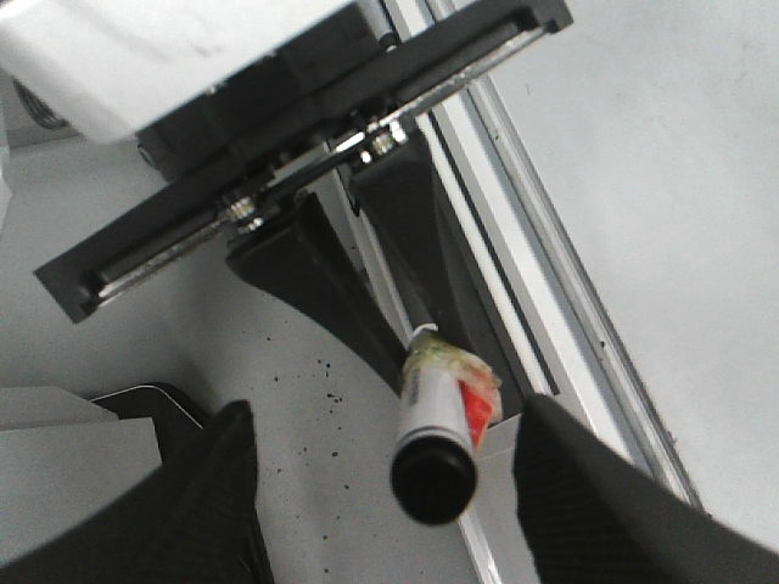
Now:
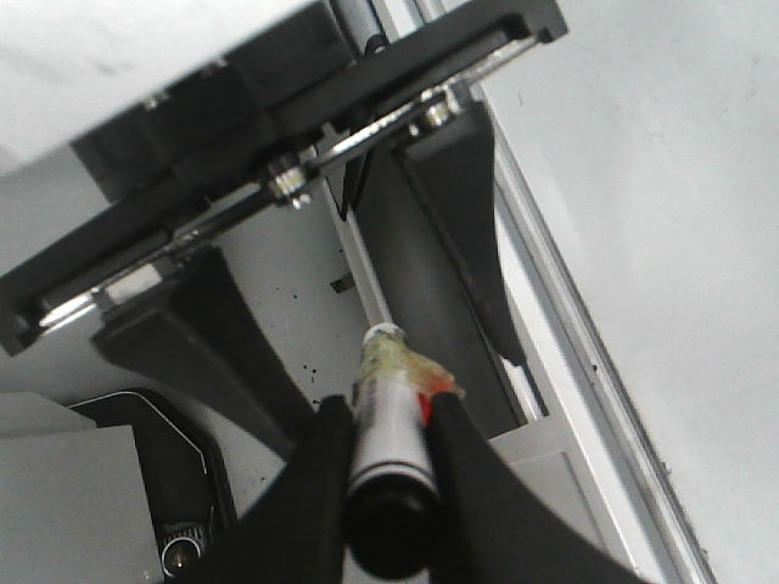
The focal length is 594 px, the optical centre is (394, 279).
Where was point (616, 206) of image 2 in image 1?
[620, 187]
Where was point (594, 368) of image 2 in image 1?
[602, 344]
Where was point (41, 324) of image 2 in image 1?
[100, 295]
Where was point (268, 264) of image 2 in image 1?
hidden
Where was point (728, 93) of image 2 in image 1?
[722, 76]
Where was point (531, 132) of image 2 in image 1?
[538, 119]
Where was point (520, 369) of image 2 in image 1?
[530, 352]
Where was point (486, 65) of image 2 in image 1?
[499, 54]
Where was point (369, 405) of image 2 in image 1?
moved
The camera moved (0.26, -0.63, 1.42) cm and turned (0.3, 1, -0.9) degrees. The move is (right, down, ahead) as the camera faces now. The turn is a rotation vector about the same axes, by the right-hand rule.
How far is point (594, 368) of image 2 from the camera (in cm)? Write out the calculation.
Same point in image 1: (602, 344)
Lens distortion: small
Corrected for the turn = (602, 344) rotated by (-0.3, -1, 0.9) degrees = (589, 350)
Shift in y = 350 - 368 = -18 px
Pixels from centre = 350 - 279 = 71 px
Depth = (focal length × move down - pixels from centre × move ahead) / shift = (594 × (-0.63) - 71 × 1.42) / (-18) = (-374.22 - 100.82) / (-18) = -475.04 / (-18) = 26.4 cm
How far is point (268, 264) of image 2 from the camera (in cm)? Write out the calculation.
Same point in image 1: hidden, so can't triangulate
Depth ≈ 118.2 cm
